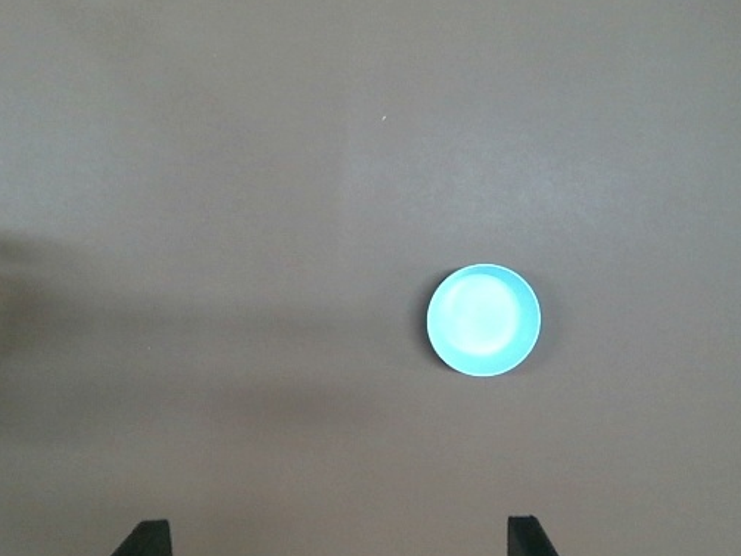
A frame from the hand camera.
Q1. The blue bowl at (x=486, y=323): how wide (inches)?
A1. The breadth of the blue bowl at (x=486, y=323) is about 4.8 inches.

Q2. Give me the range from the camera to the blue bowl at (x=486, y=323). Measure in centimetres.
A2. Measured from the camera, the blue bowl at (x=486, y=323) is 62.7 centimetres away.

